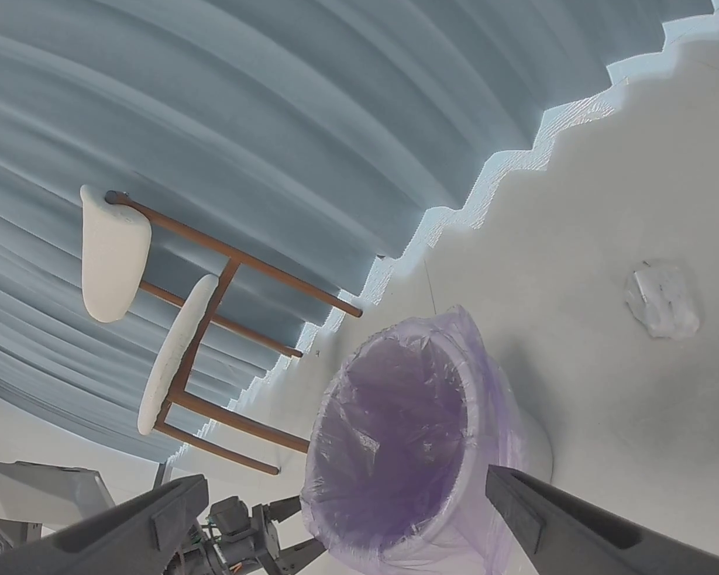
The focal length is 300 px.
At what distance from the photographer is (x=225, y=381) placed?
1296mm

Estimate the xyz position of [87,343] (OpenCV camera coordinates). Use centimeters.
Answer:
(-129.1, 22.3, 111.6)

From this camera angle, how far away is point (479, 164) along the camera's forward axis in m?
0.703

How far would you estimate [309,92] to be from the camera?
55.7 centimetres

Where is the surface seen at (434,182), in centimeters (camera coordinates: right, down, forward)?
(16.6, -23.3, 65.9)

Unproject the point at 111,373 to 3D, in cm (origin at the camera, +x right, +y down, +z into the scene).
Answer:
(-137.1, 43.1, 133.1)

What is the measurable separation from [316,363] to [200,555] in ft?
2.494

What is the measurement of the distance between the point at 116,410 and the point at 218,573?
228.3 cm

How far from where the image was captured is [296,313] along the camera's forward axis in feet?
3.310

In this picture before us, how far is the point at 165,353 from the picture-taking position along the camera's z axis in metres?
0.471

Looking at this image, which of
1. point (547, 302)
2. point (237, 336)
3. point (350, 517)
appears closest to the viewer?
point (350, 517)

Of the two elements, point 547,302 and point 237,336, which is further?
point 237,336

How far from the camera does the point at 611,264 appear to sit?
0.379 metres

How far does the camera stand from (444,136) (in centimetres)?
64.6

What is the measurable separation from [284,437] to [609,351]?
22.37 inches

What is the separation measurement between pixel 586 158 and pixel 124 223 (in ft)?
3.034

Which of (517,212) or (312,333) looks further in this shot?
(312,333)

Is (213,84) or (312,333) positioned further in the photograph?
(312,333)

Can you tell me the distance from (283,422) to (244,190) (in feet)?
2.453

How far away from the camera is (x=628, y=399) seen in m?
0.277

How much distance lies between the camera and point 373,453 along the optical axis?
0.358m

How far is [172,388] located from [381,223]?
0.592 meters

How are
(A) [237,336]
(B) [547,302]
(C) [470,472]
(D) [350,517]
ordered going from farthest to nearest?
(A) [237,336], (B) [547,302], (D) [350,517], (C) [470,472]
